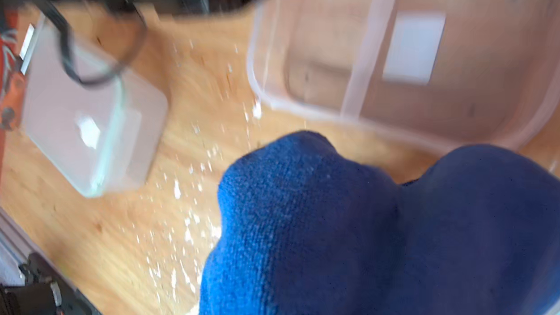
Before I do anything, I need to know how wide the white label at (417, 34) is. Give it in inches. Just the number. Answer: 1.4
